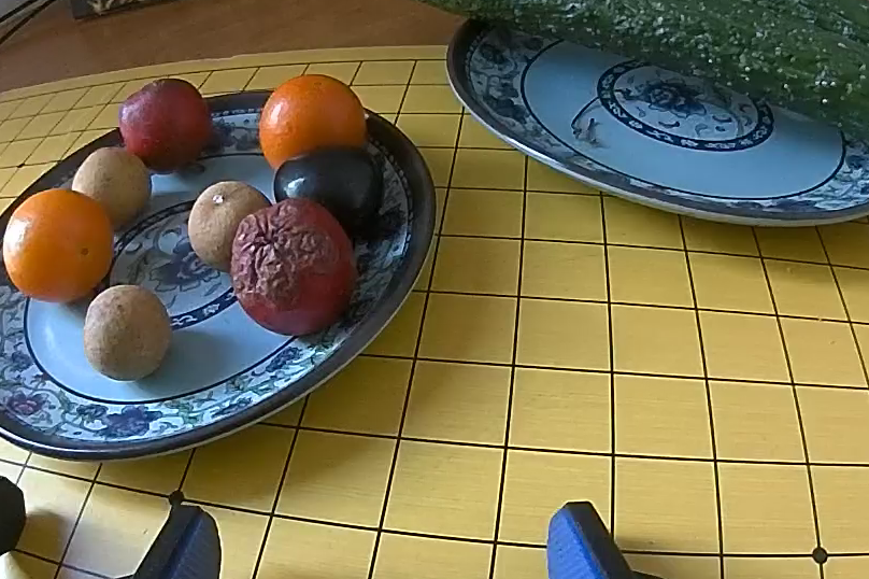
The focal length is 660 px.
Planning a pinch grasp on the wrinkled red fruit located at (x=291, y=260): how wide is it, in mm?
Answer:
~28mm
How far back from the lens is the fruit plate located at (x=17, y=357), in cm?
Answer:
~16.7cm
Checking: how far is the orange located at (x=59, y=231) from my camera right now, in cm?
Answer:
~16.3cm
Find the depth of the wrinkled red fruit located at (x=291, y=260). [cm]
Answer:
~14.3cm
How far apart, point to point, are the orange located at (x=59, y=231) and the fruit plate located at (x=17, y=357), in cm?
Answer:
~3.8cm
